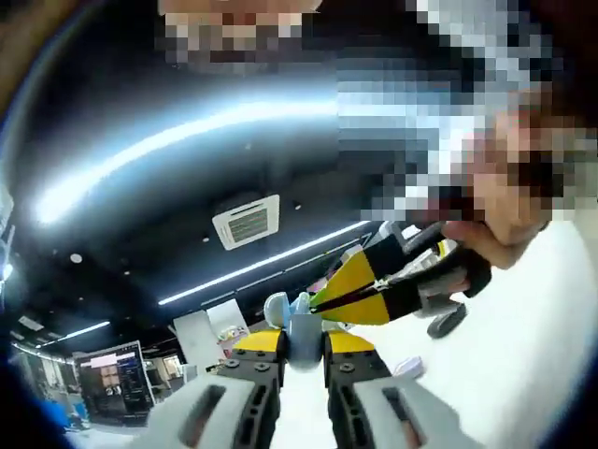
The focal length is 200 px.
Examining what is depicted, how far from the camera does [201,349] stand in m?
3.94

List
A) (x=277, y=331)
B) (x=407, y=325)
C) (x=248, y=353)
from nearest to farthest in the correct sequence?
(x=248, y=353)
(x=277, y=331)
(x=407, y=325)

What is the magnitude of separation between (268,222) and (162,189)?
5.247 feet

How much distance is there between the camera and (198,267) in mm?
3113

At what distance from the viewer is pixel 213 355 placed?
3.88 m

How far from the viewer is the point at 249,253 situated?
3.54 meters

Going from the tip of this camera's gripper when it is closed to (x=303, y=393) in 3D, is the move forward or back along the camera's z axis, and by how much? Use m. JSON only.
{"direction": "forward", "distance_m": 0.240}

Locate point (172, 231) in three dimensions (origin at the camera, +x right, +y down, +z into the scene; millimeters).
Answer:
(-1742, -70, 2210)

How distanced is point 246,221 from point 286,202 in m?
0.71

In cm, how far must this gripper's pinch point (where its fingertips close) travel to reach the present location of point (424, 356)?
27.3

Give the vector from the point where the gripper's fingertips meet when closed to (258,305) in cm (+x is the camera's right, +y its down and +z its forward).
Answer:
(-136.2, 204.9, 554.3)

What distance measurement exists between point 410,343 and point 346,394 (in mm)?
387

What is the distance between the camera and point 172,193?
1.81m

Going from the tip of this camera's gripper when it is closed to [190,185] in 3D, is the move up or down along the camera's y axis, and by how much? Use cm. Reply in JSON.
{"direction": "up", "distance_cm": 61.9}

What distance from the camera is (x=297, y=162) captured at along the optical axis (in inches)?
95.25

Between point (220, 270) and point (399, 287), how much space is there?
3.84 m

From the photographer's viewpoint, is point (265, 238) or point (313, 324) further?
point (265, 238)

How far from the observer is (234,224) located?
8.279ft

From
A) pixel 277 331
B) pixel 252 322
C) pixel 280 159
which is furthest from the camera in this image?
pixel 252 322

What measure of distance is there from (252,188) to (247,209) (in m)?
0.27

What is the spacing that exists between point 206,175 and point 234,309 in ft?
9.65

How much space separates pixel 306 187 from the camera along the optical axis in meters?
2.91

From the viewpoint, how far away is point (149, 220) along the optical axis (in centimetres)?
186.0

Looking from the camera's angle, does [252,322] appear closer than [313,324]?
No

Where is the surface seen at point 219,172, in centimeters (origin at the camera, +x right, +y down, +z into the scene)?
(-92.9, -71.0, 196.0)

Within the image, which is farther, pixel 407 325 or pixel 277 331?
pixel 407 325

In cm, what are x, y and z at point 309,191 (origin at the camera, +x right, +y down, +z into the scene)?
(10.6, -70.7, 301.2)
